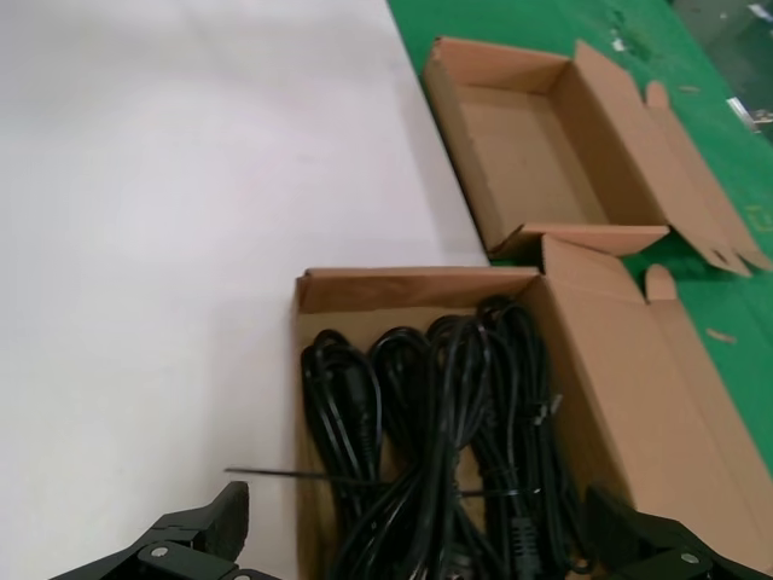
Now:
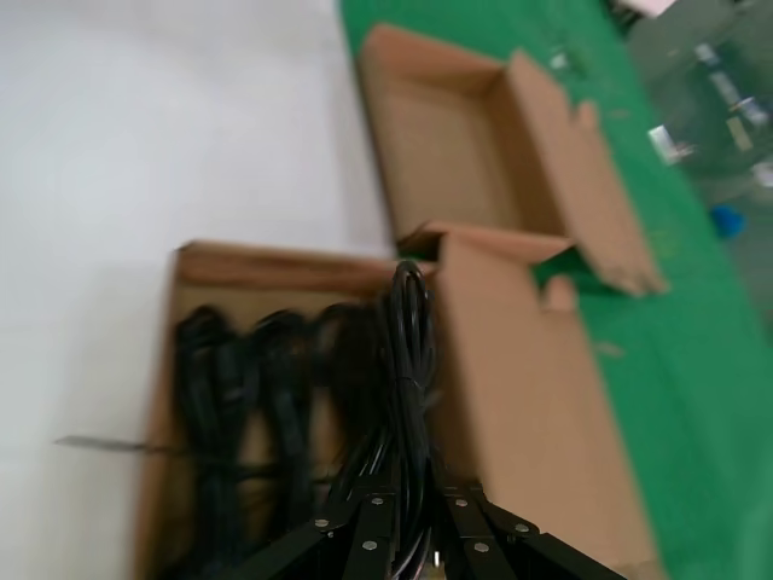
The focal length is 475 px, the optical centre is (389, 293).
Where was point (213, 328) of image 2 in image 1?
[335, 351]
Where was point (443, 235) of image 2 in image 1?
[538, 237]
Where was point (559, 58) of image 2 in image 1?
[617, 43]
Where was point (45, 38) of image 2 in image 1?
[150, 98]
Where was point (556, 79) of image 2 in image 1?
[620, 65]
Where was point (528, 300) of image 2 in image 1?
[631, 294]
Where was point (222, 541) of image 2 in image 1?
[378, 560]
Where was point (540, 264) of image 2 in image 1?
[635, 254]
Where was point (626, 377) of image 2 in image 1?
[741, 365]
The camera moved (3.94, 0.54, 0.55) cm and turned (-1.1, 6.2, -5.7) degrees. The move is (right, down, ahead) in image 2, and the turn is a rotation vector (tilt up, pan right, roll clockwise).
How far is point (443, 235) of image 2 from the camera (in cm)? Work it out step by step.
In image 1: (538, 237)
Lens distortion: small
With the camera's turn undone = (538, 237) rotated by (1.1, -6.2, 5.7) degrees = (489, 242)
Parallax in x = 489 - 443 = 46 px
Pixels from centre = 489 - 389 = 100 px
Depth = (focal length · move right - pixels from centre · move ahead) / parallax = (475 · 3.94 - 100 · 0.55) / 46 = (1871.5 - 55) / 46 = 1816.5 / 46 = 39.5 cm
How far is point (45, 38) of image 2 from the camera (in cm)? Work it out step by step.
In image 1: (150, 98)
Lens distortion: small
With the camera's turn undone = (150, 98) rotated by (1.1, -6.2, 5.7) degrees = (102, 48)
Parallax in x = 102 - 45 = 57 px
Pixels from centre = 102 - 389 = -287 px
Depth = (focal length · move right - pixels from centre · move ahead) / parallax = (475 · 3.94 - (-287) · 0.55) / 57 = (1871.5 - (-157.85)) / 57 = 2029.35 / 57 = 35.6 cm
